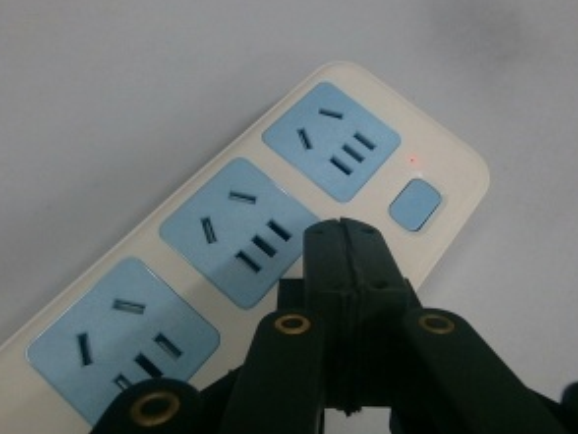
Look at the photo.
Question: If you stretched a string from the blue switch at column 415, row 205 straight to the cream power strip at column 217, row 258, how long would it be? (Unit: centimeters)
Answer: 6.2

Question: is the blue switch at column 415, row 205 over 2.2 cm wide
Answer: nope

